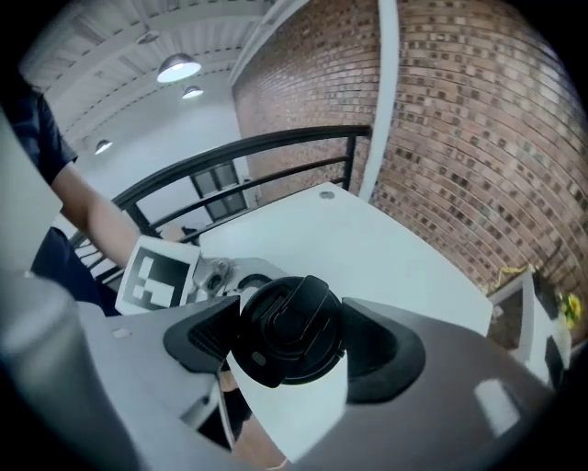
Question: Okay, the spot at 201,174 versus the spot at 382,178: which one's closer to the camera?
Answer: The spot at 382,178.

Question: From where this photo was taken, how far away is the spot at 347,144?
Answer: About 0.899 m.

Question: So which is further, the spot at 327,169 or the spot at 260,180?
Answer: The spot at 327,169.

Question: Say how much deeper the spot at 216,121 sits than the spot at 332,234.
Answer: About 2.735 m.

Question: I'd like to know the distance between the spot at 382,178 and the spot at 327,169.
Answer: About 0.670 m.

